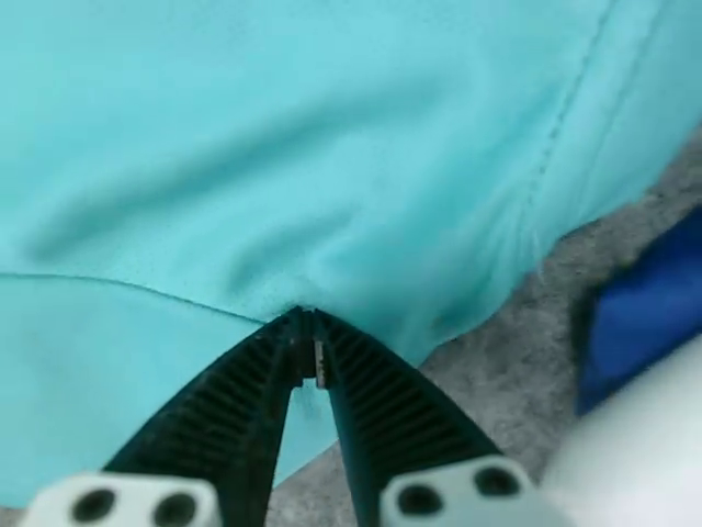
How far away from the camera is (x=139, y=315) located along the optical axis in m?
0.132

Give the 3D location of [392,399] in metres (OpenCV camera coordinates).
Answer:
(0.009, 0.028, 0.098)

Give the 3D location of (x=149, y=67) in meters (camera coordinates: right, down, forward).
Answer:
(-0.044, -0.042, 0.112)

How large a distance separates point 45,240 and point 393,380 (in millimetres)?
92

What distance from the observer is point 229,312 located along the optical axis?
130 mm

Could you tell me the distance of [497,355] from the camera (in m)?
0.134

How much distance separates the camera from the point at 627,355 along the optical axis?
0.351 ft

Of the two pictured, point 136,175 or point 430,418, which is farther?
point 136,175

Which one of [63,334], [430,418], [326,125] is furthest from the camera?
[63,334]

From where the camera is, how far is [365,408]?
0.096 m

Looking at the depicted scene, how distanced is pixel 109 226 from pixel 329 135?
0.195ft

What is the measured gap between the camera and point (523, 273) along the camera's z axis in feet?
0.399

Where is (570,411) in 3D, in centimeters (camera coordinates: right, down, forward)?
(6.4, 4.4, 14.3)

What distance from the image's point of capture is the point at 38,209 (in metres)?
0.121

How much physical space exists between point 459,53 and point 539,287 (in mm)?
59

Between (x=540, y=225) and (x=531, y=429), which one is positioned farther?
(x=531, y=429)

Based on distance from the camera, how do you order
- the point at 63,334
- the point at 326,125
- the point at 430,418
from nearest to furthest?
1. the point at 430,418
2. the point at 326,125
3. the point at 63,334

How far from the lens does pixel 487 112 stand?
0.358 feet

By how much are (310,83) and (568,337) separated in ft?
0.297

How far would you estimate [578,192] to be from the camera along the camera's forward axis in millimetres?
111

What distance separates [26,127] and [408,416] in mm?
106

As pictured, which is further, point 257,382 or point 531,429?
point 531,429

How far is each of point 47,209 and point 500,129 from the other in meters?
0.108
